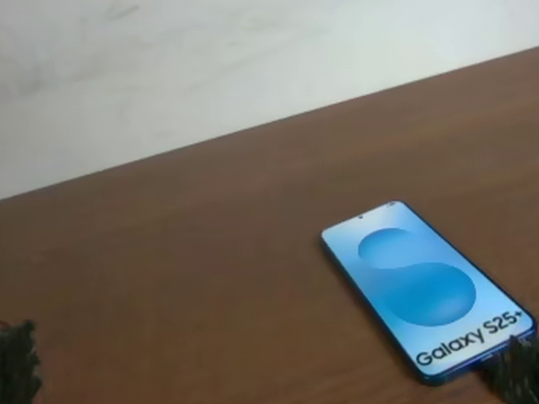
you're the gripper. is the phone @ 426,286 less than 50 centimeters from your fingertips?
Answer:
Yes.
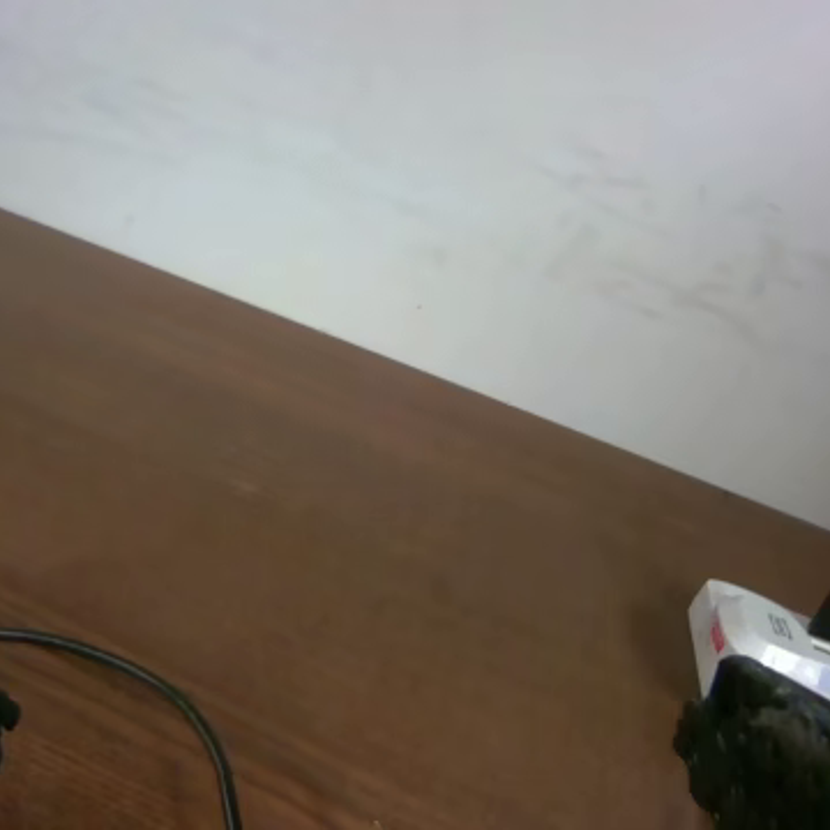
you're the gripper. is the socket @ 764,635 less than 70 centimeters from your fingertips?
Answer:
Yes.
